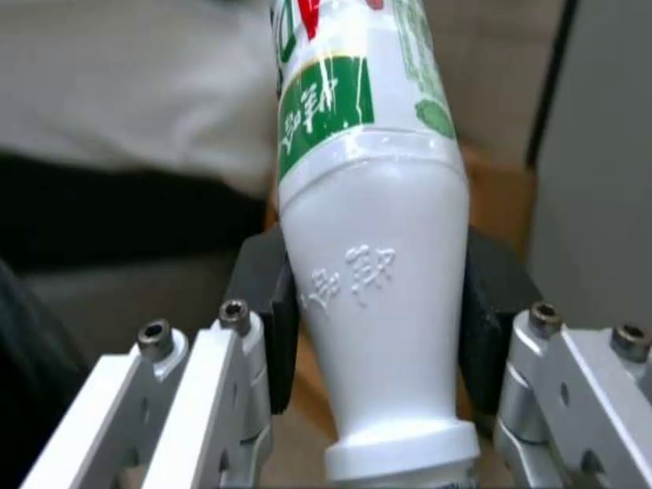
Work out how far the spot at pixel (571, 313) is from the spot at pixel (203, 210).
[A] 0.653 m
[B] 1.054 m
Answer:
[A]
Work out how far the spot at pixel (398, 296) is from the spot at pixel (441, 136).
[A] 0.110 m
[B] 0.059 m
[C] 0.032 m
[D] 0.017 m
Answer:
[C]
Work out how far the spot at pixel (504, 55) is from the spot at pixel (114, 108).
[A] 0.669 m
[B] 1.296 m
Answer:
[A]
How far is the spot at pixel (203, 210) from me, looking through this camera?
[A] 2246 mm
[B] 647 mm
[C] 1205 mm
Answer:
[B]
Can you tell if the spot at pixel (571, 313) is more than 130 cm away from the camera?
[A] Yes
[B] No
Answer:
[B]
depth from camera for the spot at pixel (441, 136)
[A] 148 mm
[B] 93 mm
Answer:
[B]
